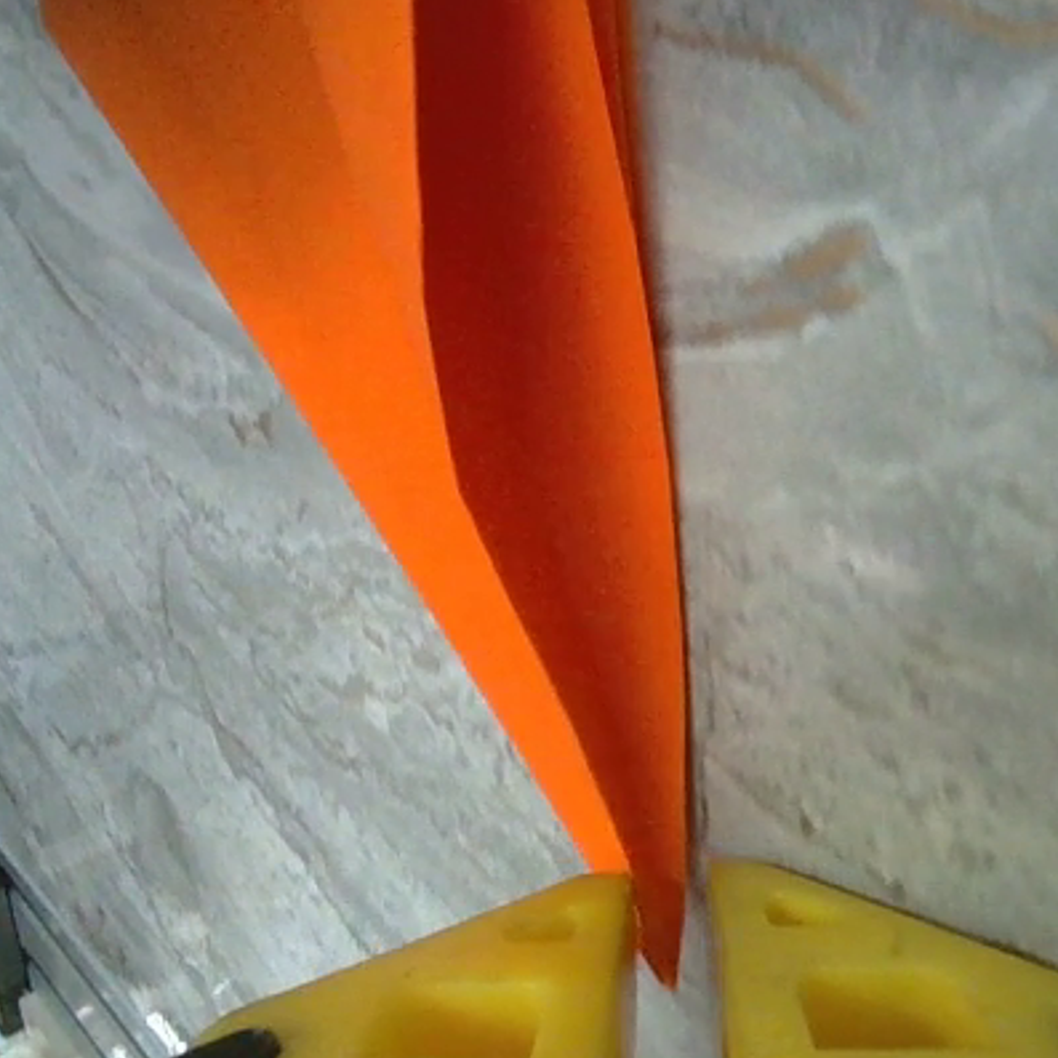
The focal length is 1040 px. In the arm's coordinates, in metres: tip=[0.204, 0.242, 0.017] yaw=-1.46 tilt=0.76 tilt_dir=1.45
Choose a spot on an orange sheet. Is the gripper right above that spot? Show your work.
Orange sheet: pixel (366, 83)
Spot straight below the gripper: (681, 912)
Error right in the picture ≈ -0.035 m
Error up in the picture ≈ 0.072 m
Picture right, in the arm's axes = (cos(yaw), sin(yaw)) = (cos(-1.46), sin(-1.46)) = (0.111, -0.994)
Picture up, in the arm's axes = (-sin(yaw), cos(yaw)) = (0.994, 0.111)
Move = error right × picture right + error up × picture up = -0.035 × (0.111, -0.994) + 0.072 × (0.994, 0.111) = (0.068, 0.043) m
Goal = tip + move = (0.204, 0.242) + (0.068, 0.043) = (0.272, 0.285) m
Distance to move = √(0.068² + 0.043²) = 0.080 m
Lined up (within 0.02 m)? 0.080 ≥ 0.02, so no
